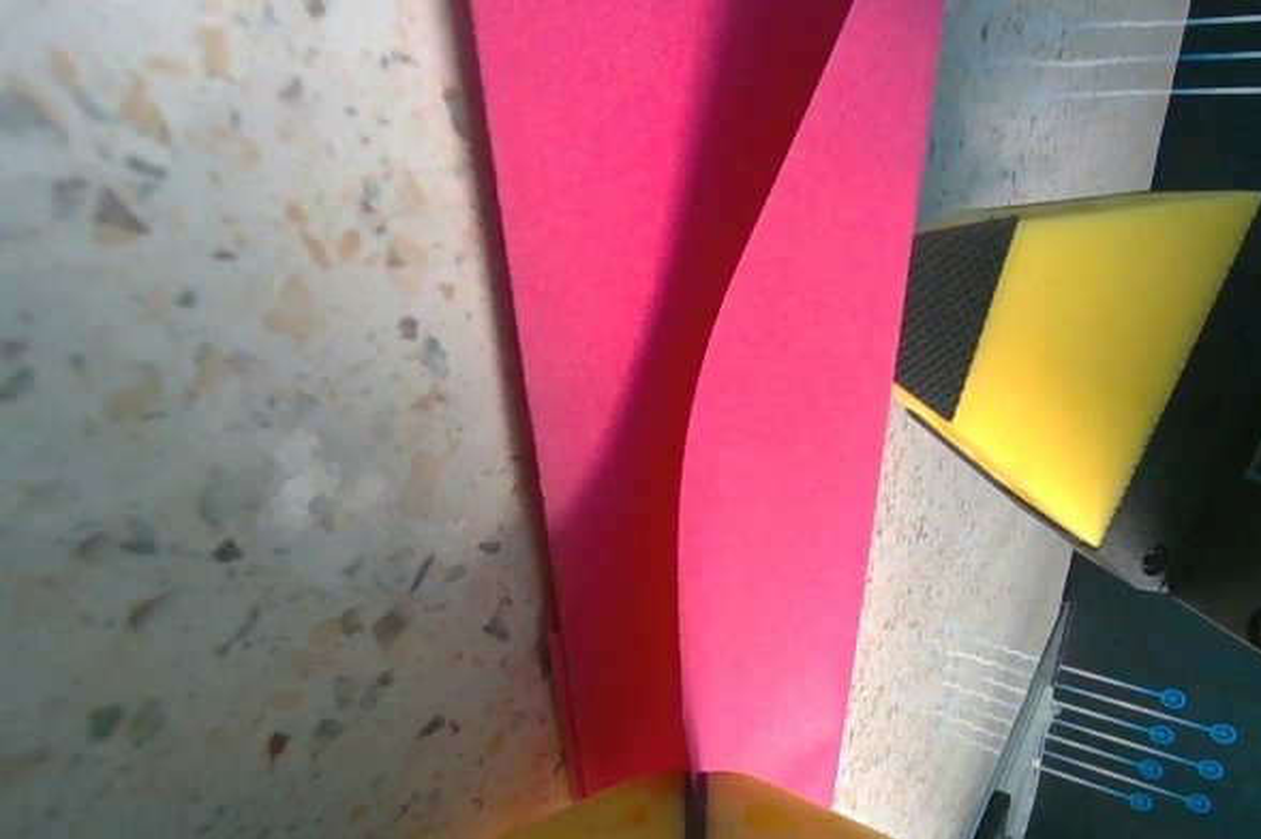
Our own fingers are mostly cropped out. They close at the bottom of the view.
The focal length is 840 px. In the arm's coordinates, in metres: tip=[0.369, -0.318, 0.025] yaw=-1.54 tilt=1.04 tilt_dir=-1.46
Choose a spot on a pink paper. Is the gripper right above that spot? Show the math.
Pink paper: pixel (711, 159)
Where the gripper would land: (599, 776)
Offset right in the image ≈ 0.015 m
Offset up in the image ≈ 0.068 m
Image right, in the arm's axes = (cos(yaw), sin(yaw)) = (cos(-1.54), sin(-1.54)) = (0.031, -1.000)
Image up, in the arm's axes = (-sin(yaw), cos(yaw)) = (1.000, 0.031)
Move = offset right × image right + offset up × image up = 0.015 × (0.031, -1.000) + 0.068 × (1.000, 0.031) = (0.068, -0.013) m
Goal = tip + move = (0.369, -0.318) + (0.068, -0.013) = (0.437, -0.331) m
Length of the move = √(0.068² + (-0.013)²) = 0.069 m
Lined up (within 0.02 m)? 0.069 ≥ 0.02, so no
